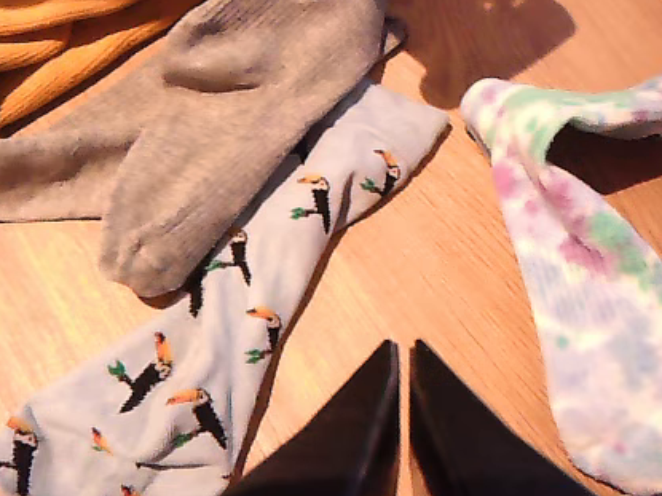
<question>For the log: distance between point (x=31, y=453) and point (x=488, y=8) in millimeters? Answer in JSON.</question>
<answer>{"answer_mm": 302}</answer>
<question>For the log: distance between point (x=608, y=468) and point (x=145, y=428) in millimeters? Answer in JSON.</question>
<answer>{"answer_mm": 180}</answer>
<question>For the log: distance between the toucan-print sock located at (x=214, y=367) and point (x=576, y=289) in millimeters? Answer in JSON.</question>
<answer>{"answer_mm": 152}</answer>
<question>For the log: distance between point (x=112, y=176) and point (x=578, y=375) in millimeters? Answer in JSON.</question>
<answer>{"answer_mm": 218}</answer>
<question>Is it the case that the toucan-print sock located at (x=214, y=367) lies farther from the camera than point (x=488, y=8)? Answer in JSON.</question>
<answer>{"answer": false}</answer>
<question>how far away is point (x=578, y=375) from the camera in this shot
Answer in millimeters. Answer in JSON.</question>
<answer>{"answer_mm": 286}</answer>
